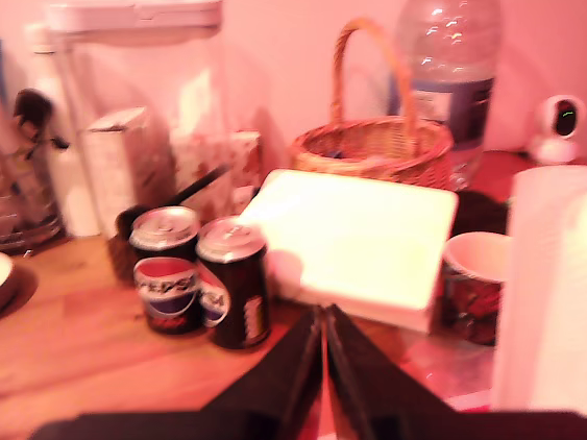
Give the depth of the point at (64, 398) relative to the camera. A rough figure will do. Roughly 40 cm.
Give the depth of the point at (318, 339) relative to the camera. A rough figure will do. Roughly 11 cm.
Give the depth of the point at (369, 126) relative to the camera. A rough figure will do. Roughly 69 cm.
Give the depth of the point at (187, 279) relative to the camera. A rough figure will do. Roughly 43 cm.
Give the depth of the point at (268, 190) relative to the camera. A rough figure will do. Roughly 55 cm.
Give the depth of the point at (159, 286) relative to the camera. A rough figure will do. Roughly 43 cm.
how far away is the point at (75, 168) from the camera in this shot
A rough figure will do. Roughly 60 cm.
